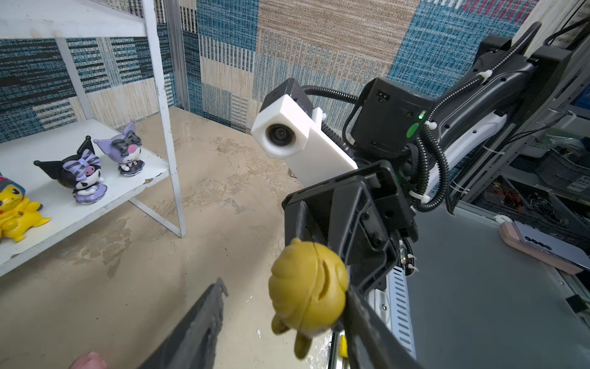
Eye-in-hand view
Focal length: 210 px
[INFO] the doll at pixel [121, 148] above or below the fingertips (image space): above
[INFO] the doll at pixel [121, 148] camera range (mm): 251
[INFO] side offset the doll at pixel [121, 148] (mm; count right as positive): -192
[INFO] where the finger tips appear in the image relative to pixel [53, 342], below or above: above
